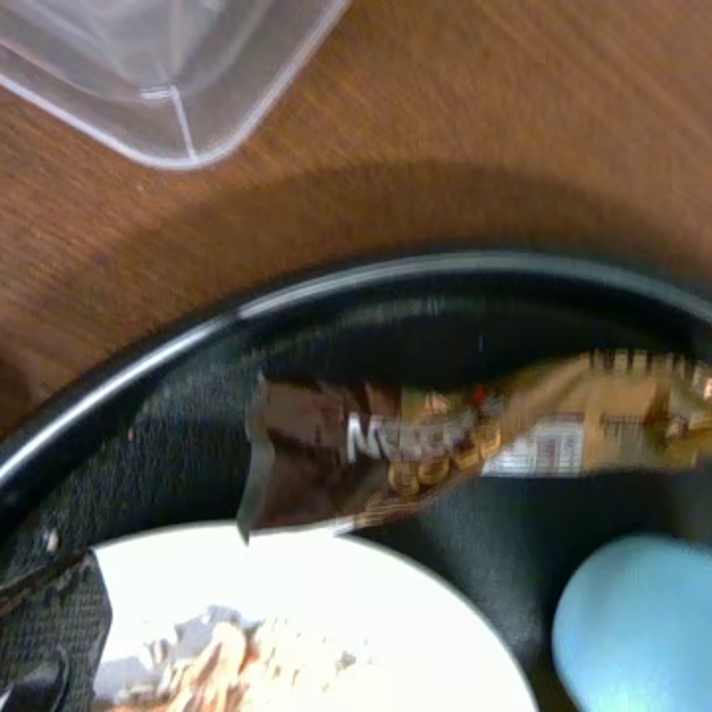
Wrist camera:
The planar move that aligns the end effector with the plate at pixel [355, 594] is 2 centimeters to the left and 6 centimeters down.
The arm's lateral step to align the jaws with the shallow black tray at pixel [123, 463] is 7 centimeters to the left.
For the fingertips to be even with the plate at pixel [355, 594], the arm must advance 6 centimeters.
Looking down the gripper's axis, the fingertips are behind the shallow black tray by 6 centimeters.
